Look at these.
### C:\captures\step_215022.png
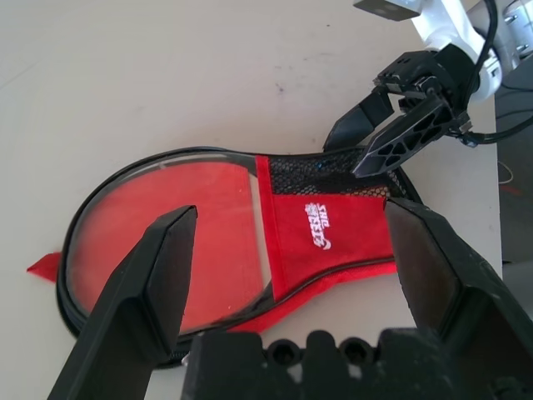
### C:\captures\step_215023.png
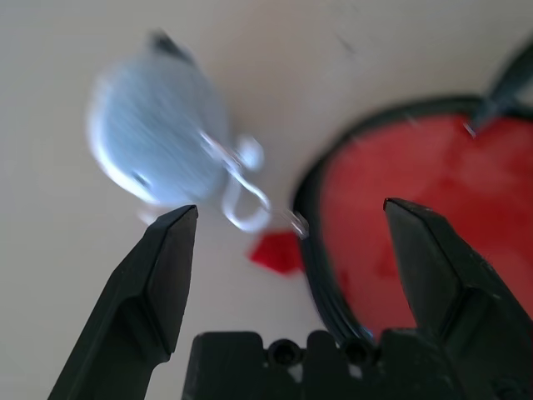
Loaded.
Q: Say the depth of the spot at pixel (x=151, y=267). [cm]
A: 8.2
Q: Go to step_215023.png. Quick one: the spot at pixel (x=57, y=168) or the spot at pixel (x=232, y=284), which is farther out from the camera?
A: spot at pixel (x=57, y=168)
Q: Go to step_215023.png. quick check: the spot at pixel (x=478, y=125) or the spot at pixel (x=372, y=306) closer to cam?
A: spot at pixel (x=372, y=306)
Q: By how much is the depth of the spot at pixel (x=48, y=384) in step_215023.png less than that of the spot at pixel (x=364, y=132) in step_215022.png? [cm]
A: 13.5
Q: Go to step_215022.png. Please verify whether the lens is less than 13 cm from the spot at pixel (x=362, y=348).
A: Yes
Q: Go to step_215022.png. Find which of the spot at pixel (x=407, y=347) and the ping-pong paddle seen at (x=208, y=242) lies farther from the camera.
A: ping-pong paddle seen at (x=208, y=242)
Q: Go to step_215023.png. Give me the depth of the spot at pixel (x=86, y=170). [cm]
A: 24.8
